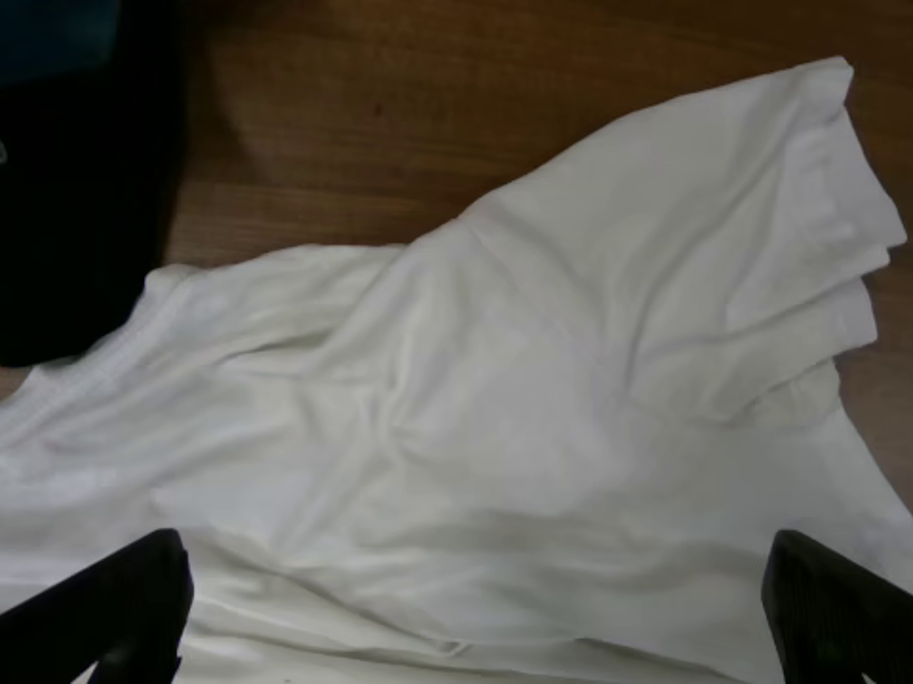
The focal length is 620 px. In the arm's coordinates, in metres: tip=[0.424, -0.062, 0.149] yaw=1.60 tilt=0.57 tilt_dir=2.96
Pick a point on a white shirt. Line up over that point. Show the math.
White shirt: pixel (478, 437)
Spot straight below the gripper: (425, 462)
Gap right in the image ≈ 0.022 m
Gap up in the image ≈ 0.010 m
Image right, in the arm's axes = (cos(yaw), sin(yaw)) = (cos(1.60), sin(1.60)) = (-0.029, 1.000)
Image up, in the arm's axes = (-sin(yaw), cos(yaw)) = (-1.000, -0.029)
Move = gap right × image right + gap up × image up = 0.022 × (-0.029, 1.000) + 0.010 × (-1.000, -0.029) = (-0.011, 0.022) m
New position = tip + move = (0.424, -0.062) + (-0.011, 0.022) = (0.413, -0.040) m
Length of the move = √((-0.011)² + 0.022²) = 0.025 m
Lined up already (within 0.02 m)? 0.025 ≥ 0.02, so no
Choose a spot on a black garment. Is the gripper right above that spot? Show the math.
Black garment: pixel (18, 249)
Spot straight below the gripper: (425, 462)
Gap right in the image ≈ -0.140 m
Gap up in the image ≈ 0.074 m
Image right, in the arm's axes = (cos(yaw), sin(yaw)) = (cos(1.60), sin(1.60)) = (-0.029, 1.000)
Image up, in the arm's axes = (-sin(yaw), cos(yaw)) = (-1.000, -0.029)
Move = gap right × image right + gap up × image up = -0.140 × (-0.029, 1.000) + 0.074 × (-1.000, -0.029) = (-0.070, -0.142) m
New position = tip + move = (0.424, -0.062) + (-0.070, -0.142) = (0.354, -0.204) m
Length of the move = √((-0.070)² + (-0.142)²) = 0.158 m
Lined up (within 0.02 m)? 0.158 ≥ 0.02, so no
